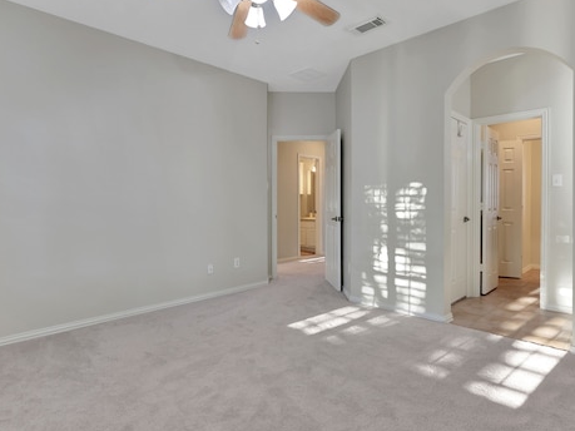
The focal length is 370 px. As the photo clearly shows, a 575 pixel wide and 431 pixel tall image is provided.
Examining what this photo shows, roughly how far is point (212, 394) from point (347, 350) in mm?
1133

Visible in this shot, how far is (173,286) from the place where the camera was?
156 inches

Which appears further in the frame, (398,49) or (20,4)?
(398,49)

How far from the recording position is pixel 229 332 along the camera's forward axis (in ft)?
10.4

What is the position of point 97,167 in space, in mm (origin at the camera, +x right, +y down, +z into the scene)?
(-1793, -453, 3340)

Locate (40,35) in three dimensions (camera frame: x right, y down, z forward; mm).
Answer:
(-2084, -1514, 2961)

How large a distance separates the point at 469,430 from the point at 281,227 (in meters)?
5.54

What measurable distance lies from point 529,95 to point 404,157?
5.41 ft

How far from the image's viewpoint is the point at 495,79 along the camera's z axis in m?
4.33

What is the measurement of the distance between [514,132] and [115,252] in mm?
5560

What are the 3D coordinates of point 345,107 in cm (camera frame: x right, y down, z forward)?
(70, -134, 456)

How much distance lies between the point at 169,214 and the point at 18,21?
2.10m

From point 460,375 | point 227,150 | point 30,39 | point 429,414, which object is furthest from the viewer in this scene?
point 227,150

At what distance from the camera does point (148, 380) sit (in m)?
2.29

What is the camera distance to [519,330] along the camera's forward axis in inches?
133

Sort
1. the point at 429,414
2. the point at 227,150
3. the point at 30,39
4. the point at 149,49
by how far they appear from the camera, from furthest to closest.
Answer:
the point at 227,150, the point at 149,49, the point at 30,39, the point at 429,414

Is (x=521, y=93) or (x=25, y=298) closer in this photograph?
(x=25, y=298)

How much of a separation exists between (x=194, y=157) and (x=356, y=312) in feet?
8.02

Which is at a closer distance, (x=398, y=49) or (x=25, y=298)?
(x=25, y=298)

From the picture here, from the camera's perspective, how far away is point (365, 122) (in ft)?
13.4

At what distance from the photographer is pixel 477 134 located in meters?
4.51

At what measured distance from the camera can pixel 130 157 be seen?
11.8 ft

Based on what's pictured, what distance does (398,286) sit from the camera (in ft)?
12.6
